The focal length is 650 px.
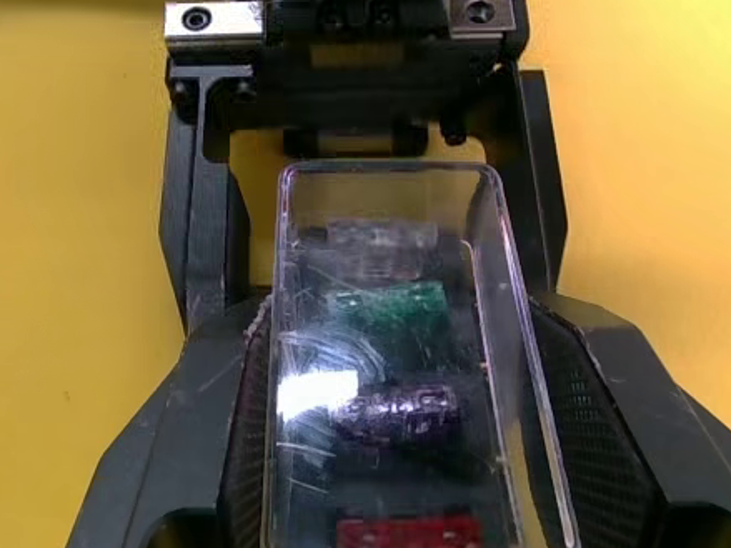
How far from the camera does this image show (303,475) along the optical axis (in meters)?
0.08

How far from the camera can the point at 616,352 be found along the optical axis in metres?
0.08

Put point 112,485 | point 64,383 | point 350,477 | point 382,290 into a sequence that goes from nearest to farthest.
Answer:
point 112,485 → point 350,477 → point 382,290 → point 64,383

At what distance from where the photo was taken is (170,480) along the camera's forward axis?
61 millimetres

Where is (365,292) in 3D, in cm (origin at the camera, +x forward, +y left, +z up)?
(10.3, 0.0, -0.3)

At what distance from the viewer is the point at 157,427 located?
6.7 cm

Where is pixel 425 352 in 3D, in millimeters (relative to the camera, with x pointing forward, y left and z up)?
(96, -9, -11)

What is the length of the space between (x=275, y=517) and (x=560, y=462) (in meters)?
0.04

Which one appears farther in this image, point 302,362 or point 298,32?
point 298,32

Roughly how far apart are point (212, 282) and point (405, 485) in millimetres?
55

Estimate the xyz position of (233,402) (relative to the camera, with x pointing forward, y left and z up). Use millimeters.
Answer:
(72, 15, -14)

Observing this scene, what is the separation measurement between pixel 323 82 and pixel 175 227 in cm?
4.3

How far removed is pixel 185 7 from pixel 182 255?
50mm

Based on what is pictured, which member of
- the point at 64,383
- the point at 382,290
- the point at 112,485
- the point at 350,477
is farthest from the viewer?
the point at 64,383

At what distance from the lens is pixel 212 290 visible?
11.8cm

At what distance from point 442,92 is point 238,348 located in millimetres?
83

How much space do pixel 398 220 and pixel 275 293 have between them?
0.088 feet

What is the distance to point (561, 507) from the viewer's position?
7.5cm

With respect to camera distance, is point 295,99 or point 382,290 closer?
point 382,290

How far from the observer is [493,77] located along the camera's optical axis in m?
0.14

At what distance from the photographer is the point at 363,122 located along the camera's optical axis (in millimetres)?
148

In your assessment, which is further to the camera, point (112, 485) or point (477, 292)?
point (477, 292)

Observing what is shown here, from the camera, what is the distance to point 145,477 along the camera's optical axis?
6.1 cm
